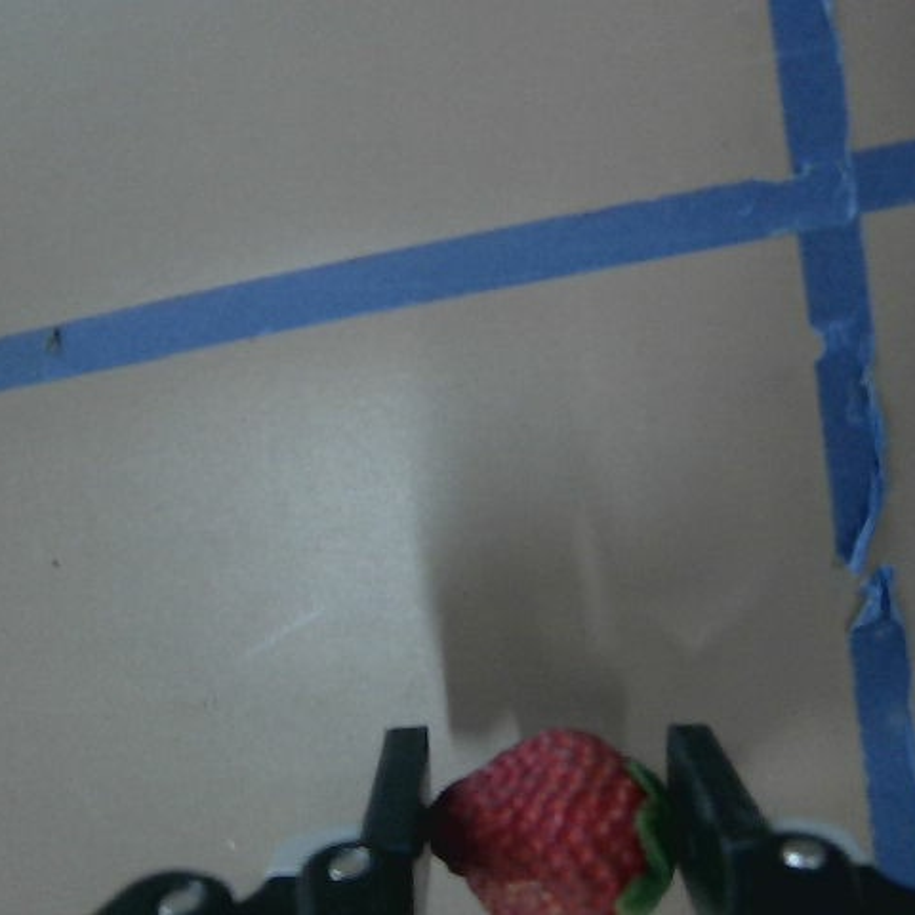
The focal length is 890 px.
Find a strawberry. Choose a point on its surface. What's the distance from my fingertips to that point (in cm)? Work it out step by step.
Where the fingertips would meet: pixel (548, 778), depth ≈ 16.0 cm
Strawberry: pixel (557, 830), depth ≈ 12.8 cm
Ahead = object depth − fingertip depth = 12.8 − 16.0 = -3.2 cm
Right of the fingertips ≈ -0.1 cm
Down from the fingertips ≈ -0.4 cm
Total distance = √(ahead² + right² + down²) = √((-3.2)² + (-0.1)² + (-0.4)²) = 3.2 cm
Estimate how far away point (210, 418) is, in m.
0.162
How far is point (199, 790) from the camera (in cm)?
17.6
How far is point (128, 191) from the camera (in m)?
0.157
